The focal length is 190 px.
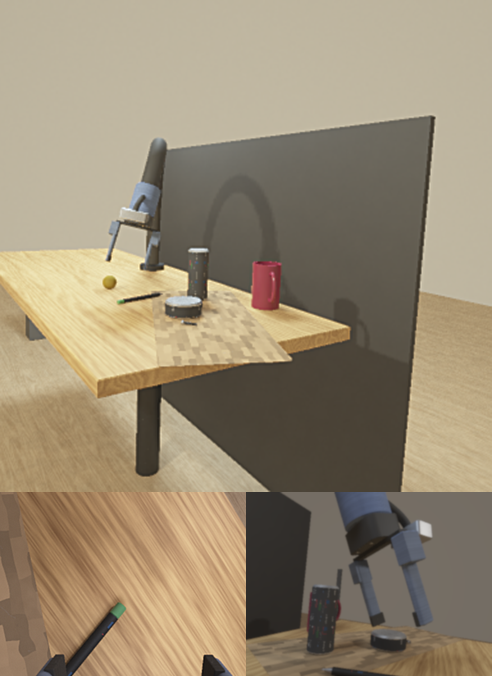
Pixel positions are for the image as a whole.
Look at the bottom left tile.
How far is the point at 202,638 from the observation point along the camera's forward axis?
21.5cm

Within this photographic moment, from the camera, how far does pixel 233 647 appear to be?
0.717 feet

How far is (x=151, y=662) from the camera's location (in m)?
0.20

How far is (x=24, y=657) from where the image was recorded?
18.2 cm

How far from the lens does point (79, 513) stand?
0.22m

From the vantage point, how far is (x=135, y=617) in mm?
207

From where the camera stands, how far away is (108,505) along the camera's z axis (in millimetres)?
223

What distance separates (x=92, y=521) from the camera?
8.52 inches

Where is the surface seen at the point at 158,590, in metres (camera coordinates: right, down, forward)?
(0.040, 0.009, 0.216)

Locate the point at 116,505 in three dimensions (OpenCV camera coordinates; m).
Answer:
(-0.007, -0.084, 0.224)
